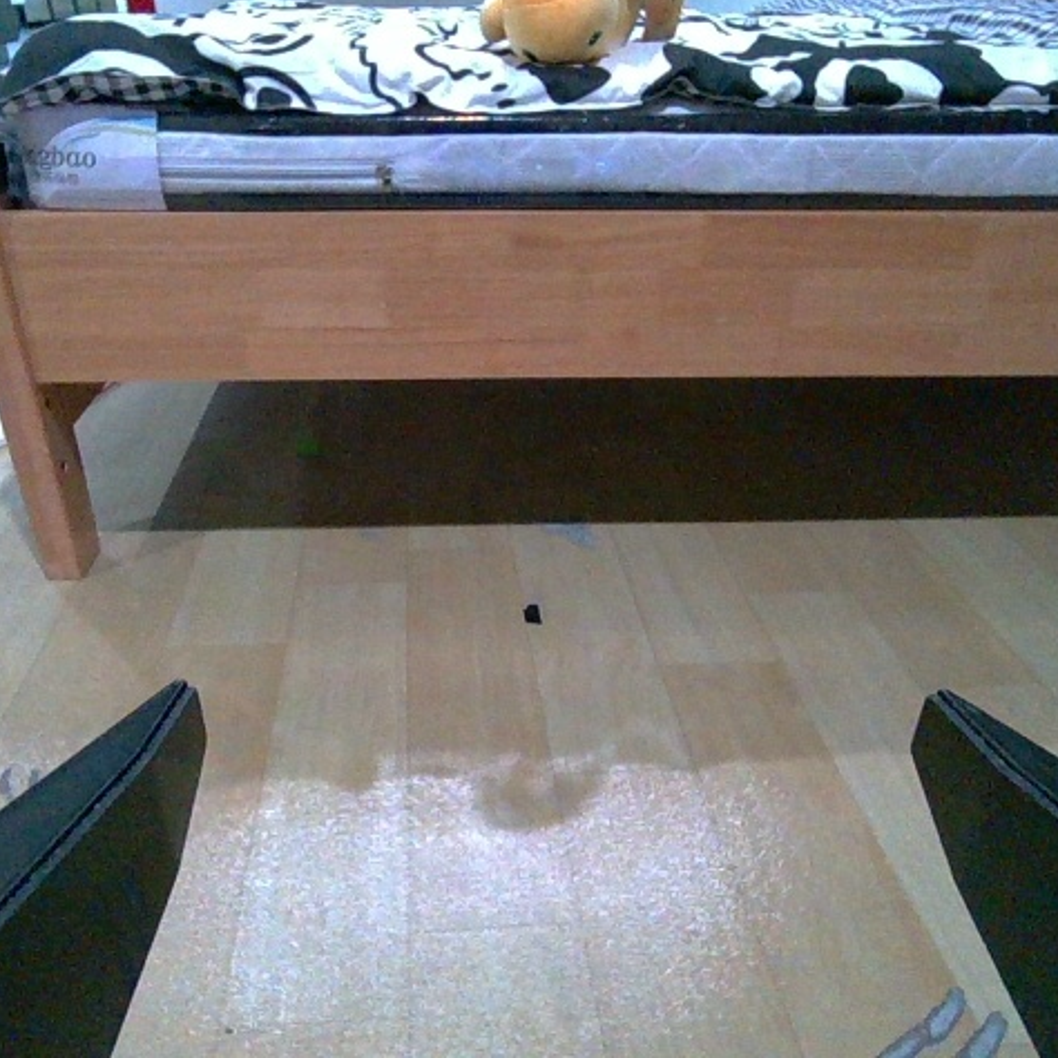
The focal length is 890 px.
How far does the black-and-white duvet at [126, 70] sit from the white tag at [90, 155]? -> roughly 79 millimeters
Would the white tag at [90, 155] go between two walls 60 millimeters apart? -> No.
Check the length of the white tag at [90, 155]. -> 121 millimeters, roughly.
